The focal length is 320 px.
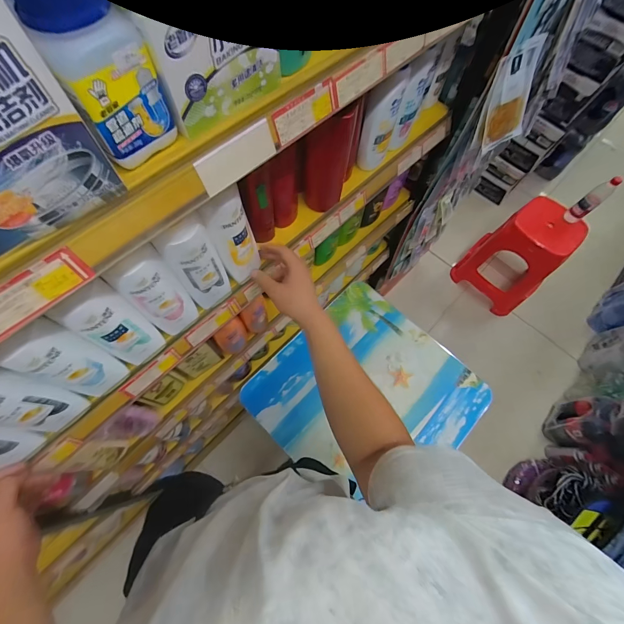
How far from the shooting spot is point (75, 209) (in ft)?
0.872

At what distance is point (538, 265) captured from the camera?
1.421m

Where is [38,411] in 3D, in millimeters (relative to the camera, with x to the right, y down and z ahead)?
(-330, 120, 386)

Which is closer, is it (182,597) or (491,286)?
(182,597)

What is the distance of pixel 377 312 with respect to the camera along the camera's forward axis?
1.128m

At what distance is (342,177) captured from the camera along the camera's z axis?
0.572 m

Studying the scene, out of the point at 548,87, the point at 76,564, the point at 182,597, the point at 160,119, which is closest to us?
the point at 182,597

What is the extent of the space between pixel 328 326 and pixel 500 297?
59.29 inches

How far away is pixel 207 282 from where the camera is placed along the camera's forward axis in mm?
471

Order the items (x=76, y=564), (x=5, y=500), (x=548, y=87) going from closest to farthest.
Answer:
1. (x=5, y=500)
2. (x=548, y=87)
3. (x=76, y=564)

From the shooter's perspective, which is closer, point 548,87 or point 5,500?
point 5,500

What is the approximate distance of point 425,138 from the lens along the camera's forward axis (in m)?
0.724

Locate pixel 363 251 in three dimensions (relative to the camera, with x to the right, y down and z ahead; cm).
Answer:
(15.2, -17.9, 94.3)

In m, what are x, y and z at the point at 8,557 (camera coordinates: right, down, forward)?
(-0.364, 0.294, 0.384)

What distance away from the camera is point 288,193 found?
54.4cm

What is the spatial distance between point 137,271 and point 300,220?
336 mm

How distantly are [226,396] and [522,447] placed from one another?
1455 millimetres

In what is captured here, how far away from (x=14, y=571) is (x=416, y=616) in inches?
19.07

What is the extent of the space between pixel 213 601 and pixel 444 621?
0.160m

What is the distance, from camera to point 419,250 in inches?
54.12

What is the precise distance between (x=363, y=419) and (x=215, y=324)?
29.6 centimetres

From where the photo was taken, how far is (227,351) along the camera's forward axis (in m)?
0.774
